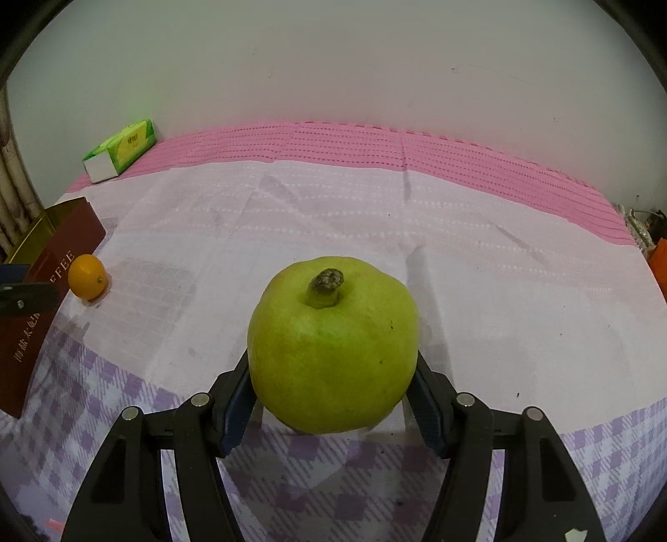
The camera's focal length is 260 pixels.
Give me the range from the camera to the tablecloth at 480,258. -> Approx. 0.161 metres
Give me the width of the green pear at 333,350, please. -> Approx. 0.058 metres
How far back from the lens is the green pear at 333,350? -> Approx. 0.069 metres
